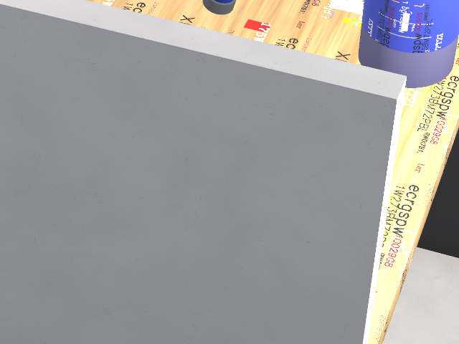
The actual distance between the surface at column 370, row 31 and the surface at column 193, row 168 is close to 0.48 meters.
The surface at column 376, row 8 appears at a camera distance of 1.20 meters.
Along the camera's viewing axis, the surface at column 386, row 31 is 1.21 meters out.
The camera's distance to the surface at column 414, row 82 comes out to 1.24 meters.
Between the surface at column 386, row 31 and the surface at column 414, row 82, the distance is 0.06 meters.
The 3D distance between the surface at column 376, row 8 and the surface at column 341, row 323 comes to 0.45 meters.
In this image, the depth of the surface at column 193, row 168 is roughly 0.78 meters.
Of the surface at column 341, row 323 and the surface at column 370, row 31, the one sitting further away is the surface at column 370, row 31.
